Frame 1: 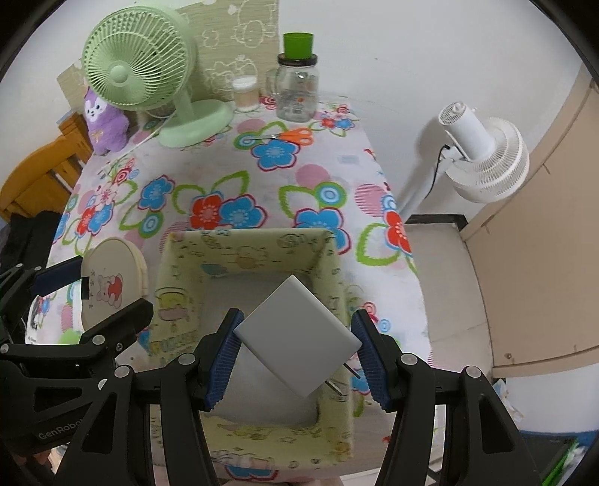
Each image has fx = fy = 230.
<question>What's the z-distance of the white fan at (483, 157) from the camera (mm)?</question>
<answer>414 millimeters</answer>
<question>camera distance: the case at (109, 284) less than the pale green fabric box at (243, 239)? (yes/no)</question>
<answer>Yes</answer>
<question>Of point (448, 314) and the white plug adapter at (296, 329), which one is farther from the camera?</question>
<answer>Point (448, 314)</answer>
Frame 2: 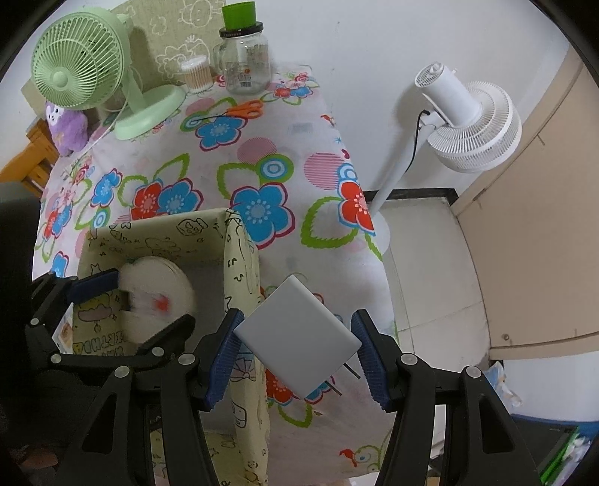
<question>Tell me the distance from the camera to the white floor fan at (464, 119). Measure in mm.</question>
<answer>354 millimeters</answer>
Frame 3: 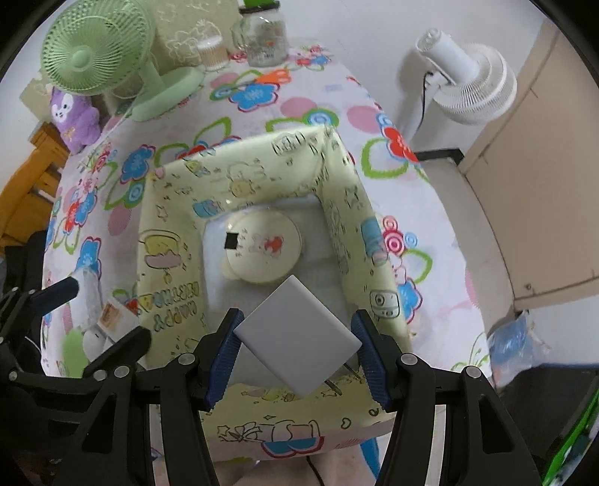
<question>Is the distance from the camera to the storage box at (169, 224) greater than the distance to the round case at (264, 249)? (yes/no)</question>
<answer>No</answer>
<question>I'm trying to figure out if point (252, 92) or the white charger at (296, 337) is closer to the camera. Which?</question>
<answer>The white charger at (296, 337)</answer>
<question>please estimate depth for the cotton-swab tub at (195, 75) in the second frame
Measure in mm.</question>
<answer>319 millimeters</answer>
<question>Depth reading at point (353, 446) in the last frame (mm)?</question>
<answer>171 millimeters</answer>
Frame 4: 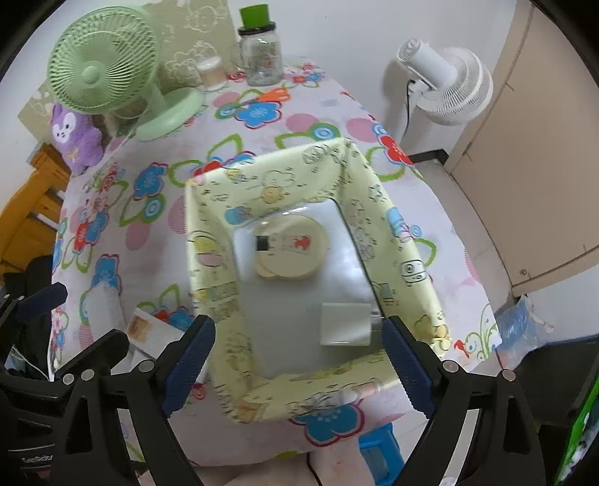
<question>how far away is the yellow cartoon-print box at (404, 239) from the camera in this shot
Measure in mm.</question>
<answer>150 millimeters</answer>
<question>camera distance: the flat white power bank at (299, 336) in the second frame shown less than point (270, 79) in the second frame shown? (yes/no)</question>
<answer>Yes</answer>
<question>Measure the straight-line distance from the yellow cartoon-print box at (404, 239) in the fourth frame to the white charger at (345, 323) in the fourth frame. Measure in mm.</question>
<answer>91 millimeters</answer>
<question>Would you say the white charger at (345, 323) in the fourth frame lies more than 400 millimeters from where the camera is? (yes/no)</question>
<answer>No</answer>
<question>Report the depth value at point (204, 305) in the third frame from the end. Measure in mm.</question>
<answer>214 millimeters</answer>
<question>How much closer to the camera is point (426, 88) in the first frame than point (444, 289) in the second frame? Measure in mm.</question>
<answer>535 millimeters</answer>
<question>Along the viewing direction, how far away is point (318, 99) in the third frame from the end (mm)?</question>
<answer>340 millimeters</answer>
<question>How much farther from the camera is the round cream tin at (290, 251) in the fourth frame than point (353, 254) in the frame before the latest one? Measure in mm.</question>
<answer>86 millimeters</answer>
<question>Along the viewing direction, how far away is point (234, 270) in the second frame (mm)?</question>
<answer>134 millimeters</answer>
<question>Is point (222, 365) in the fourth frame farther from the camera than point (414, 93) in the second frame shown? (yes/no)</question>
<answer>No</answer>
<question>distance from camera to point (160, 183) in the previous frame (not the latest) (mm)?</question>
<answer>157 millimeters</answer>
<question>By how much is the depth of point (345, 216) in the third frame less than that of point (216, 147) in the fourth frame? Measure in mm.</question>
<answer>178 millimeters</answer>
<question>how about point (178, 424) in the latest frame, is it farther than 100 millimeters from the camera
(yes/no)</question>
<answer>Yes</answer>
